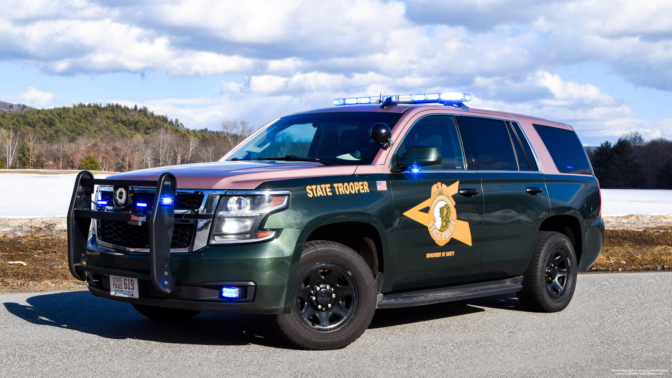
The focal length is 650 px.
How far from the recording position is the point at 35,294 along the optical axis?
299 inches

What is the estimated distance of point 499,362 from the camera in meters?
4.96

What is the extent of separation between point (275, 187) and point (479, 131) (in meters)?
2.68

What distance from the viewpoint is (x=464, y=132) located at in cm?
639

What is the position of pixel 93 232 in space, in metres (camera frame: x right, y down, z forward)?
(-2.04, 0.37, 5.46)

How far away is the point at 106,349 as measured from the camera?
5.13m

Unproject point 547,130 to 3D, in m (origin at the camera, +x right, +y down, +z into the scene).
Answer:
(2.47, -0.69, 7.55)

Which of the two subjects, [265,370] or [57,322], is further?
[57,322]

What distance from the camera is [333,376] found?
14.7 ft

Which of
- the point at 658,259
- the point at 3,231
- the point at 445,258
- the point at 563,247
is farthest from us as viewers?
the point at 3,231

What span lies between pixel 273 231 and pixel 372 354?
1321 mm

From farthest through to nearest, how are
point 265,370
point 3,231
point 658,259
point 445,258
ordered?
1. point 3,231
2. point 658,259
3. point 445,258
4. point 265,370

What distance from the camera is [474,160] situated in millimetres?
6320

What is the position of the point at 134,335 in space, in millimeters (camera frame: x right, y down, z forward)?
(-1768, 1284, 5680)

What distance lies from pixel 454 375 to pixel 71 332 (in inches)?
133

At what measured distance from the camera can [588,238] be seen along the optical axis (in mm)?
7637

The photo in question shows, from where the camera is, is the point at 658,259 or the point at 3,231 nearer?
the point at 658,259

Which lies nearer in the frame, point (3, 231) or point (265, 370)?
point (265, 370)

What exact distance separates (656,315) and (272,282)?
177 inches

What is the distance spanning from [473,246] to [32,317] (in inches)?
169

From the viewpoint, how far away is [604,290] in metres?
8.54

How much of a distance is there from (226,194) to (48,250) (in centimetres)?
781

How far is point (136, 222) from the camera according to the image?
16.0 feet
